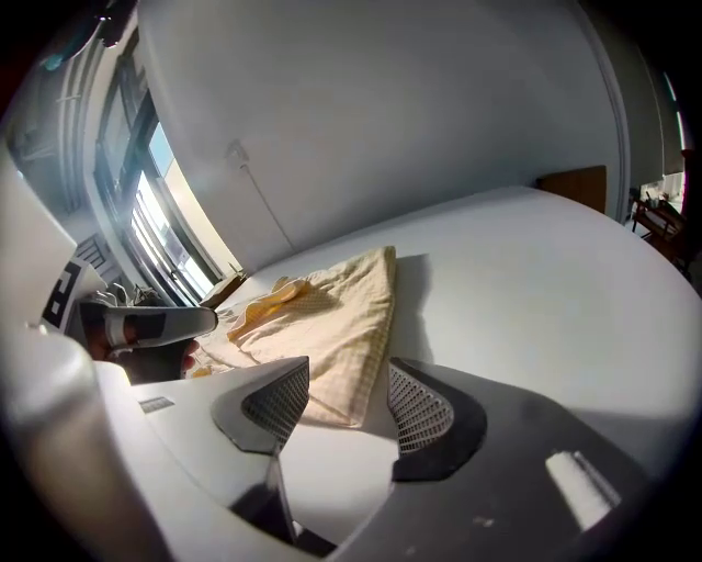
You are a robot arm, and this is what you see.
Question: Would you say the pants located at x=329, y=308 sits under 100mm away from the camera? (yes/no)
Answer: no

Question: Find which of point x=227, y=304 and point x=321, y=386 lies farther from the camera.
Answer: It's point x=227, y=304.

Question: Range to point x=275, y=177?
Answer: 573mm.

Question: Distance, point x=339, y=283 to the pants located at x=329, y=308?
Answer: 46mm or so.

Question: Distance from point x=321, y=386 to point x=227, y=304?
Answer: Around 679mm.

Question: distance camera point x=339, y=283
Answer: Approximately 248mm.

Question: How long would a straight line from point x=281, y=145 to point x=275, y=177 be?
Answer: It comes to 126mm.

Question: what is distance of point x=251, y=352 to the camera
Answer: Point x=251, y=352 sits about 206mm away.

